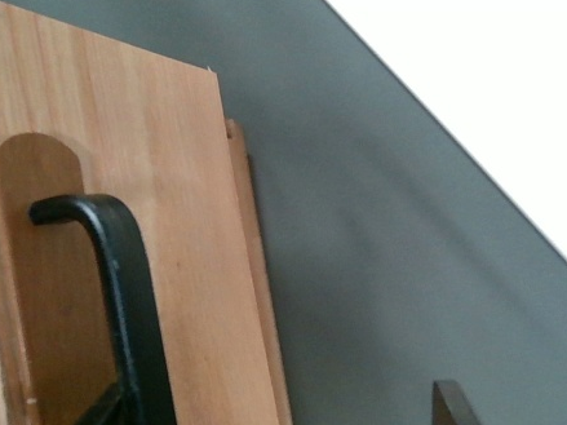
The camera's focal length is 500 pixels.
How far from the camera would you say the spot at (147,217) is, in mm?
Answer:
203 mm
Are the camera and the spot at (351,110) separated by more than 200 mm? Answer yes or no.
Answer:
yes
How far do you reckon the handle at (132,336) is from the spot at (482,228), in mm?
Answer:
285 mm
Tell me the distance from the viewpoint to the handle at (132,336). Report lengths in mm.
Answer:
126 mm
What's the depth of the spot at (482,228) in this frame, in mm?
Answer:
347 mm
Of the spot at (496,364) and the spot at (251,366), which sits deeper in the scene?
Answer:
the spot at (496,364)
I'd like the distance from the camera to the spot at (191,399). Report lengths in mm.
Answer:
201 mm
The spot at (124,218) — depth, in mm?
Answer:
138 mm
